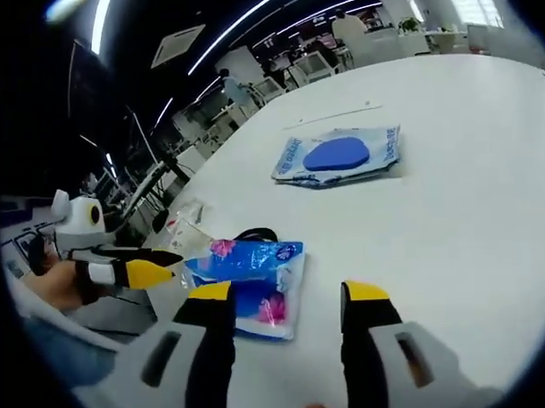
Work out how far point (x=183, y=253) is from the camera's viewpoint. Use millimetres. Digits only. 276
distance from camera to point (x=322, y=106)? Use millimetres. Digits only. 492
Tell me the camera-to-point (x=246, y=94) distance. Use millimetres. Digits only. 3223
